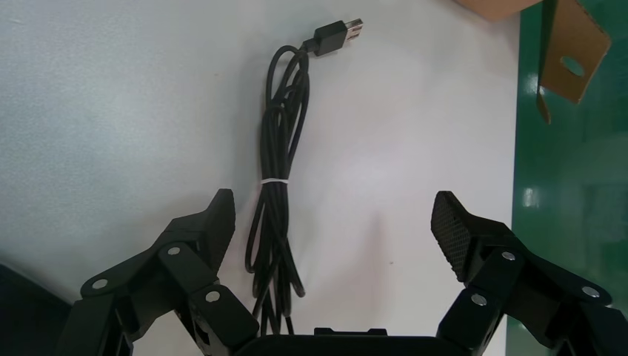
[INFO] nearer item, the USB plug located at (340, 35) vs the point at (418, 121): the USB plug located at (340, 35)
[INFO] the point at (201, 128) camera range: 171 mm
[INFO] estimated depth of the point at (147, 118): 162 mm
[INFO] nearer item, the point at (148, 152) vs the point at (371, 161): the point at (148, 152)
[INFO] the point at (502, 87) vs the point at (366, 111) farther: the point at (502, 87)
